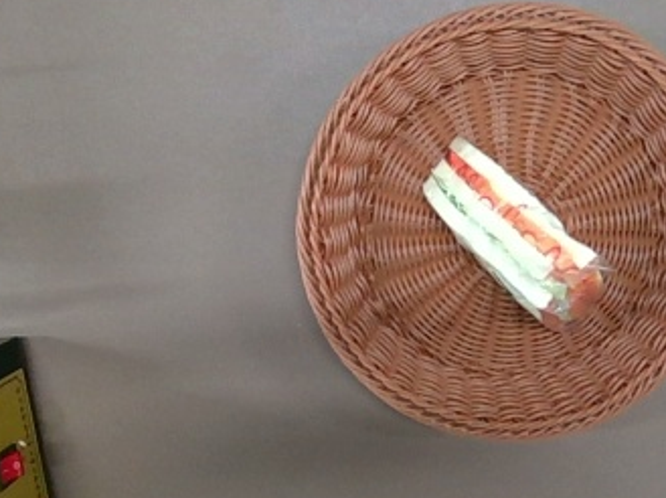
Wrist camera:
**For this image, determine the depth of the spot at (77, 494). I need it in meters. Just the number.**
0.641

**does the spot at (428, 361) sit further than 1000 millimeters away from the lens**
no

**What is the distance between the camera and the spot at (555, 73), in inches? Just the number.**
21.7

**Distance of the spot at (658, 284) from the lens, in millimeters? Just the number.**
553

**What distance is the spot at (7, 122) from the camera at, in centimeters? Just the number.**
60.9

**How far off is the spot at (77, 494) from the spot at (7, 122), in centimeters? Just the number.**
29.6

